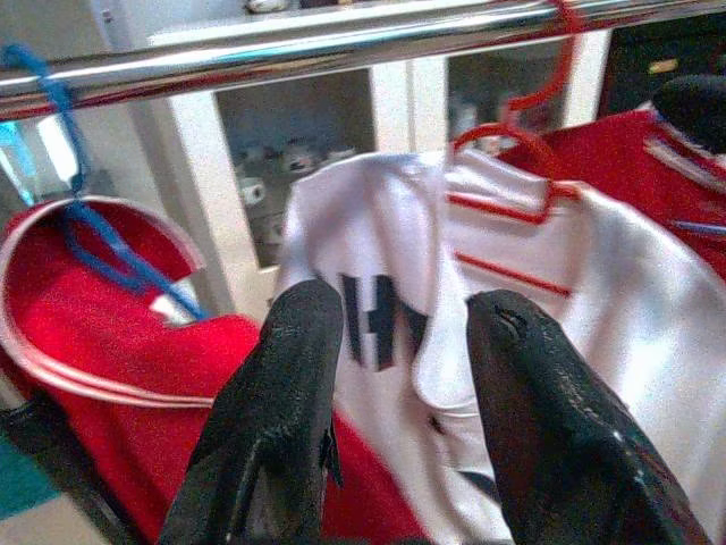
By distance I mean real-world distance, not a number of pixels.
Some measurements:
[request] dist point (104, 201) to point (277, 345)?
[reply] Looks like 0.254 m.
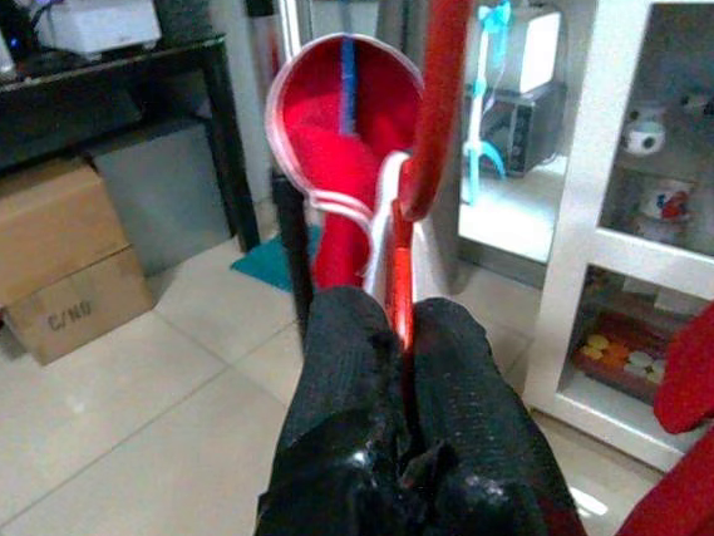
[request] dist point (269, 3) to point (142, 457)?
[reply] Looks like 0.947 m.
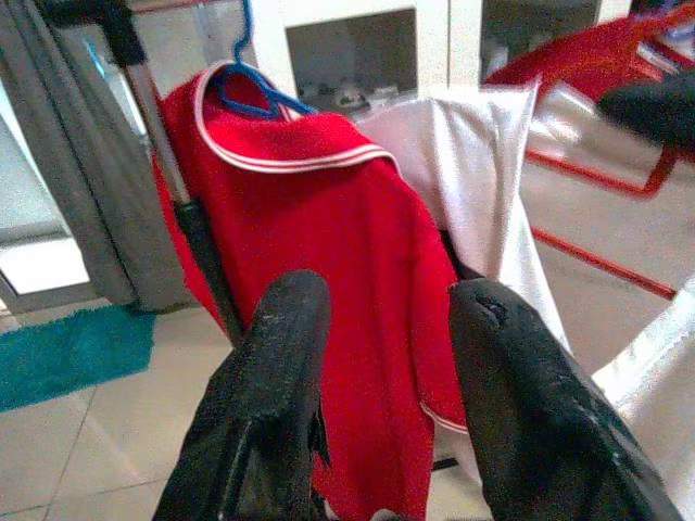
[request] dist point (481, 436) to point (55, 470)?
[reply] Looks like 1.143 m.
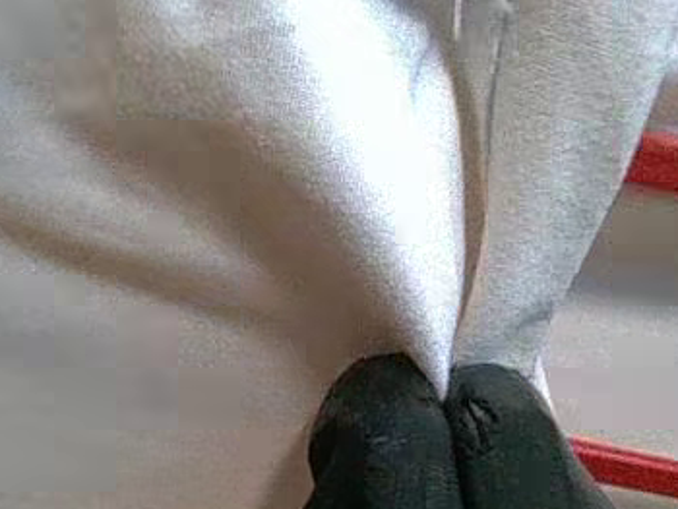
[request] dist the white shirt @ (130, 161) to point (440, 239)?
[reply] Looks like 0.037 m.
